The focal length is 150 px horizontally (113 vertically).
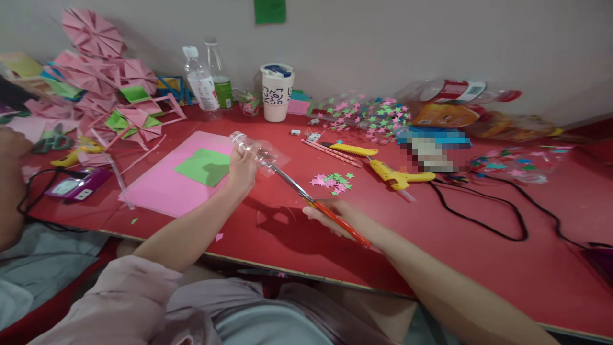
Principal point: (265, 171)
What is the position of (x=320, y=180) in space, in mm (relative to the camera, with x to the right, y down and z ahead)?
(129, 28, 352)

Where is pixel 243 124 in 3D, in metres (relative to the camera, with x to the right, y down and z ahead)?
(-0.070, -0.202, 0.497)

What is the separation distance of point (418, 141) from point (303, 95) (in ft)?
1.253

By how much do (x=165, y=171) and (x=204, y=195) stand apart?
13.5 cm

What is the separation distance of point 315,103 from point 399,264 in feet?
1.848

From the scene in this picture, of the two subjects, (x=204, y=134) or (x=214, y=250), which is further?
(x=204, y=134)

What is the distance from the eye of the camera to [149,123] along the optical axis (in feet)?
1.346

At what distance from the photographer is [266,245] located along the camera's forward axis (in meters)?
0.270

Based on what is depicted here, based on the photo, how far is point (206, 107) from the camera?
1.491 ft

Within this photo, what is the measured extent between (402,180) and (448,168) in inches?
6.60

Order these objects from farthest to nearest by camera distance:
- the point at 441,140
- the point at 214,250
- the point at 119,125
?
the point at 441,140
the point at 119,125
the point at 214,250

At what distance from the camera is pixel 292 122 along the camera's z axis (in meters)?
0.507

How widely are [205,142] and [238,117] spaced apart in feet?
0.582

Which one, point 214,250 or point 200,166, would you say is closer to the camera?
point 214,250

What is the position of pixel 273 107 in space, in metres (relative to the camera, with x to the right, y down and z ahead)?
(0.024, -0.251, 0.450)

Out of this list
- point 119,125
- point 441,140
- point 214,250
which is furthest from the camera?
point 441,140

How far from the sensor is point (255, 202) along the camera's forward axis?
31.8cm

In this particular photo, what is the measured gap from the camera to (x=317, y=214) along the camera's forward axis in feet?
0.683

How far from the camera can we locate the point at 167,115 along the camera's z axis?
53.7 cm

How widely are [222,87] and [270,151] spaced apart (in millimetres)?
332

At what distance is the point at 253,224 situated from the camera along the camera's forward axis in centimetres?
28.9

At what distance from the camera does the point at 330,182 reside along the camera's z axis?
34.9 cm

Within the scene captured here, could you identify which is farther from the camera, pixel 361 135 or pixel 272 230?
pixel 361 135
